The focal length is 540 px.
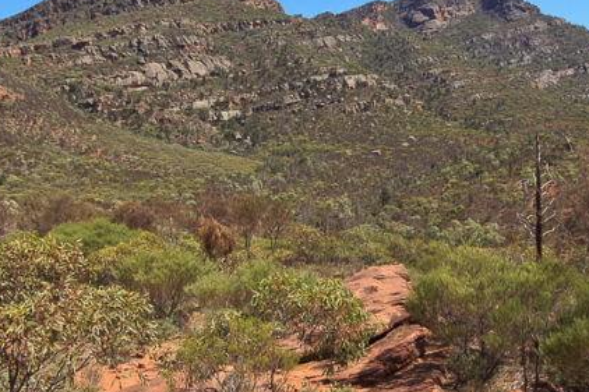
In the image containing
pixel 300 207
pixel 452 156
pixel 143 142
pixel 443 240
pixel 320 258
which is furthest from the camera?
pixel 143 142

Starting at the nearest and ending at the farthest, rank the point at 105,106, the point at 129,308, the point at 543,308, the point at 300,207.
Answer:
the point at 129,308 → the point at 543,308 → the point at 300,207 → the point at 105,106

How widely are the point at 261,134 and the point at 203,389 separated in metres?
64.3

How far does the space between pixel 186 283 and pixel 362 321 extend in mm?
6387

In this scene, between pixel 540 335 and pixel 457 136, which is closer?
pixel 540 335

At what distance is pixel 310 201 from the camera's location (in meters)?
39.8

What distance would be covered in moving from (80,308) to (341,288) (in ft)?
15.8

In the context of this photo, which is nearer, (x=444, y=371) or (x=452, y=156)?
(x=444, y=371)

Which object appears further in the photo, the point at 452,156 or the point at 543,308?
the point at 452,156

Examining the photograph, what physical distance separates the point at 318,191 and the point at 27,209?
2388cm

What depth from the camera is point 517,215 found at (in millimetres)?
29045

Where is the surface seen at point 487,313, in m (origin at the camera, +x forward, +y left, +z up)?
(9.59, -3.62, -2.22)

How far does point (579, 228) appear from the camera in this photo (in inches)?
633

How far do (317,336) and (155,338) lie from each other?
3.40 metres

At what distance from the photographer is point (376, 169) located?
52160mm

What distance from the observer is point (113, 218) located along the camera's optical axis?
1018 inches

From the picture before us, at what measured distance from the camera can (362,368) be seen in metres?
10.5

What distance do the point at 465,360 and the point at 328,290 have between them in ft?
9.58

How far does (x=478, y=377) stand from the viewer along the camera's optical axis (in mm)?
9125

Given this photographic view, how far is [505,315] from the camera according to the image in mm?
8766

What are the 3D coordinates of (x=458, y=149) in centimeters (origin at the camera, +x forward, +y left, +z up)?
(5174, -1603, 410)

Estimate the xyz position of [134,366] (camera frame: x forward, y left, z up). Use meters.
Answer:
(11.23, 3.36, -3.69)

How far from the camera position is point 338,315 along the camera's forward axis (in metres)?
9.60
